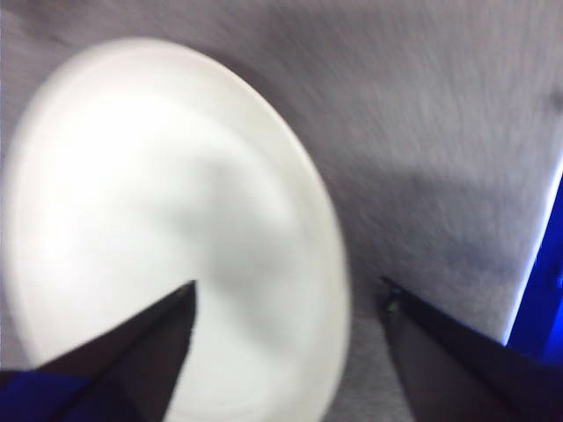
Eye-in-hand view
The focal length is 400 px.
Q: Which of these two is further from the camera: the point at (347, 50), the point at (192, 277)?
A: The point at (192, 277)
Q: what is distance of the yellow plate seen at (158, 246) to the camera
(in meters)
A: 0.208 m
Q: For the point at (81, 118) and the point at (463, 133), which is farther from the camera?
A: The point at (81, 118)
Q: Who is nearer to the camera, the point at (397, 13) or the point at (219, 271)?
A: The point at (397, 13)
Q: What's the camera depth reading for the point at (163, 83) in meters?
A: 0.181 m
